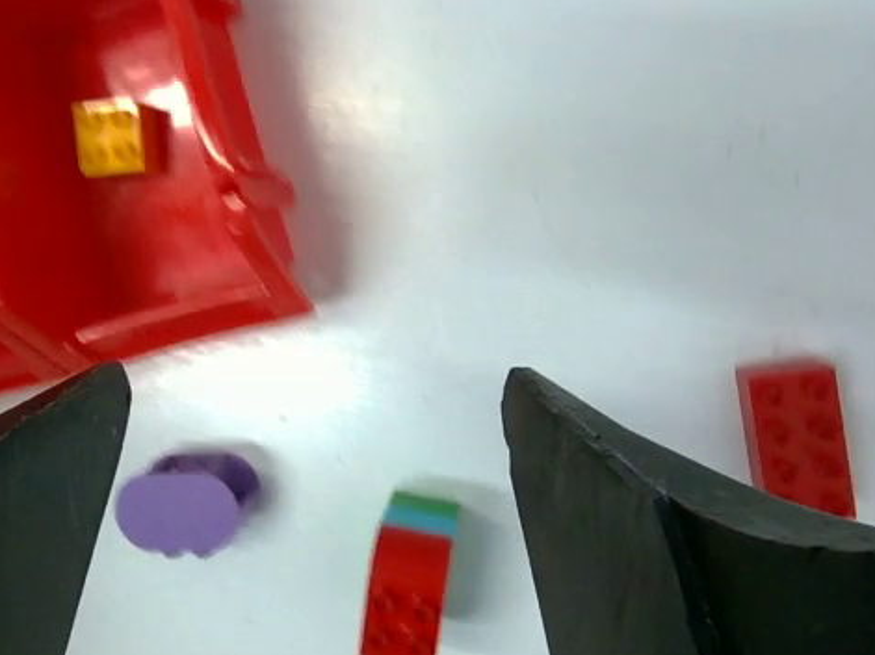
Q1. Sweeping your eyes across from the left edge, would the red lego at (792, 412) be seen after or before the midpoint?
A1. After

Q2. If this image were rotated a full 360 degrees, on which side of the green brick at (404, 500) would the red lego at (792, 412) be, right or left?
A2. Right

